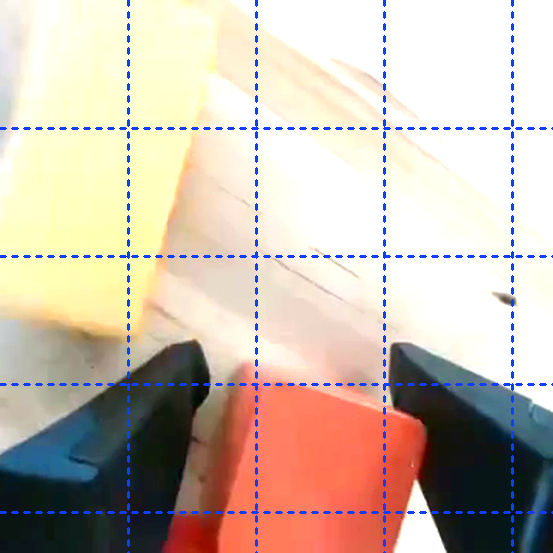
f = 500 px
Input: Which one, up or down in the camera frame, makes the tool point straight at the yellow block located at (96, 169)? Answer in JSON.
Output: {"estimate": "up"}
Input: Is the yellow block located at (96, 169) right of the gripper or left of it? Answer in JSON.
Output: {"estimate": "left"}
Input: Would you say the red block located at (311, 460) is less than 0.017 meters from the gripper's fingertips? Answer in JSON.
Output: {"estimate": false}
